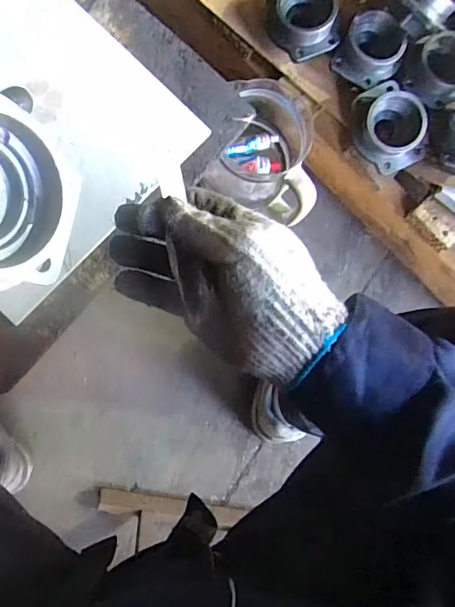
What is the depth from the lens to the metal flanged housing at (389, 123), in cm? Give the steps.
Edge pixels: (389, 81), (389, 176)
Real size across the line of sight ≈ 13.8 cm
Size in the image = 176 − 81 = 95 px
Focal length ≈ 470 px
Depth = focal length × real size ÷ size in the image = 470 × 13.8 ÷ 95 = 68.3 cm
